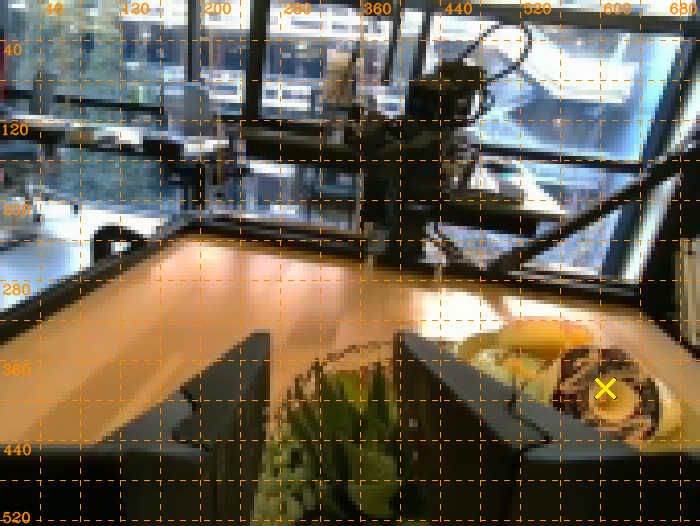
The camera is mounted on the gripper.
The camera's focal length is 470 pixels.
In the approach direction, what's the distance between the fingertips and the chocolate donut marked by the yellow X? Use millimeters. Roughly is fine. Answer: 212
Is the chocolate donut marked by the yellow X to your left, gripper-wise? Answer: No
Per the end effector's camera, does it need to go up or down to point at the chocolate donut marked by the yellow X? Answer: down
